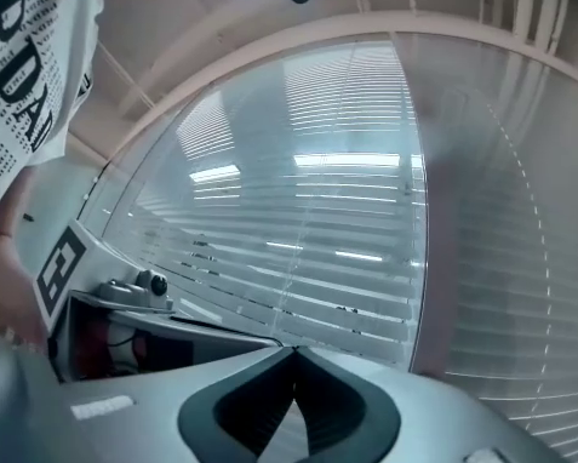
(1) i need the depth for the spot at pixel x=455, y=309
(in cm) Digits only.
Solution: 12.9
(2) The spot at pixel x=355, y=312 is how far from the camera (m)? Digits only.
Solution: 0.182
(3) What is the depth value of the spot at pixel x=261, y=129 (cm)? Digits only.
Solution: 40.7
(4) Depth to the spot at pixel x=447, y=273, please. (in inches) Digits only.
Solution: 5.7
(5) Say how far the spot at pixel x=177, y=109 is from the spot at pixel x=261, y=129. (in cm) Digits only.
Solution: 90.6
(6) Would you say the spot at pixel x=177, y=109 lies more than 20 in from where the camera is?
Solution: Yep.
